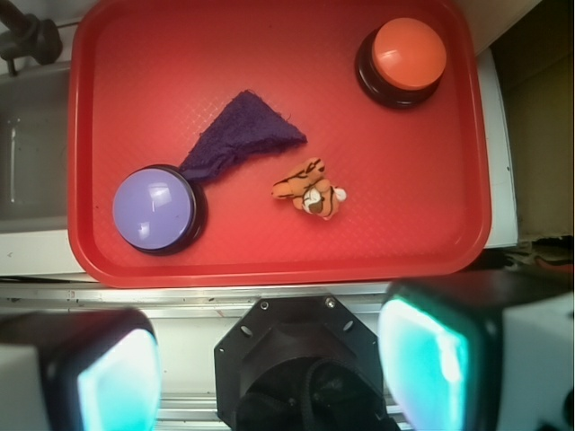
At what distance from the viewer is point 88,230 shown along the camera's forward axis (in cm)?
28.2

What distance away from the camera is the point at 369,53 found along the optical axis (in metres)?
0.27

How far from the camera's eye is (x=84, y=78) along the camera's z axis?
0.937 feet

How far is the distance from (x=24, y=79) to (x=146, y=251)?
0.24m

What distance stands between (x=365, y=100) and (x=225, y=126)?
0.14 m

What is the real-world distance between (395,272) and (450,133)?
0.504 feet

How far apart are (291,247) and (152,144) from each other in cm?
17.0

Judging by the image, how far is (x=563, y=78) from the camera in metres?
0.24

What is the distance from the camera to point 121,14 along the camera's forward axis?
0.29 metres

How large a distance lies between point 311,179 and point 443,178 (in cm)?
14.1

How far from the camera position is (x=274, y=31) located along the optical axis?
294 mm

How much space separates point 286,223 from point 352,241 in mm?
67

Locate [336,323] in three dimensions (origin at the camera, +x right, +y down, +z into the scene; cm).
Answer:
(5.7, 9.3, 26.3)

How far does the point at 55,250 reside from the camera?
28.7 centimetres

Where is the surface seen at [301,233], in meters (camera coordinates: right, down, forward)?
(0.027, 0.013, 0.288)

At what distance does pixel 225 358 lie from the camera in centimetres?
25.1

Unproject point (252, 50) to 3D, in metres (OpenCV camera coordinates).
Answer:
(-0.021, -0.171, 0.293)

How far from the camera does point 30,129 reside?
29.3 centimetres
